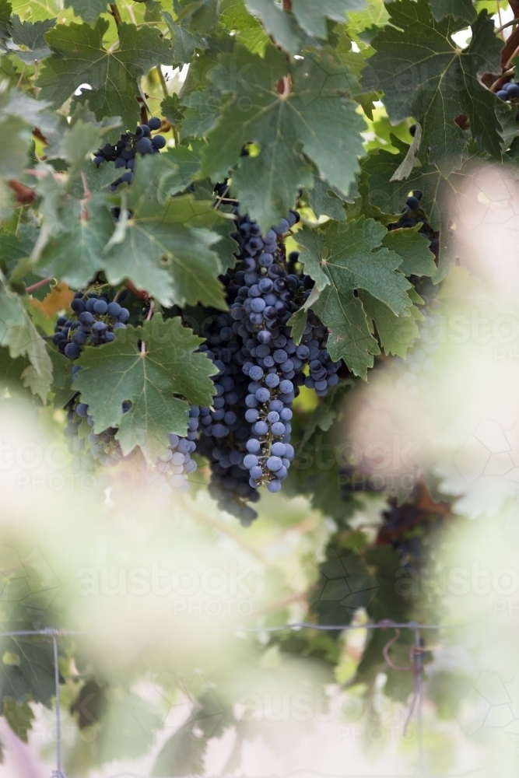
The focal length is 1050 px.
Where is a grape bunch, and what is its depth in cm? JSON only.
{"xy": [258, 366], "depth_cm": 89.0}
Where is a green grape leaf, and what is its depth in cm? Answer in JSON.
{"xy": [299, 123], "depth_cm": 80.1}
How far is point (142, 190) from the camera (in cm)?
77.2
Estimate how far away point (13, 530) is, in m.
1.061
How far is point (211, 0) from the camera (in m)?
0.868
